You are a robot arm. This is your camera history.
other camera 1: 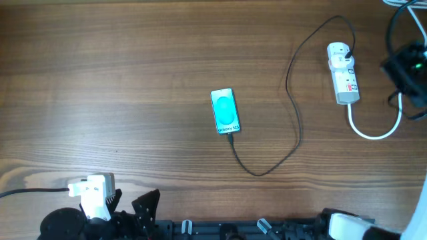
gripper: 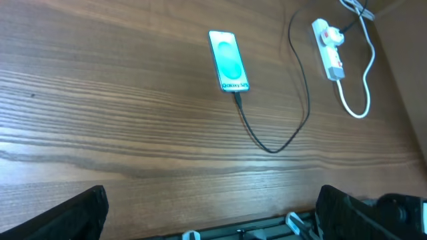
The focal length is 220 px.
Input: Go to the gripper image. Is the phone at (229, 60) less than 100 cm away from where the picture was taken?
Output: Yes.
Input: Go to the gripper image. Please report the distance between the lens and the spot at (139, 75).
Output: 37.6 cm.
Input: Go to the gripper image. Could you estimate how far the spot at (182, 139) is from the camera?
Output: 37.6 cm.
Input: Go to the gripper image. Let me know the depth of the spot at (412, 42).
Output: 80.0 cm.
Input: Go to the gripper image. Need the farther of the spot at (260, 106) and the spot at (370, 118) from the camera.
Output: The spot at (370, 118).
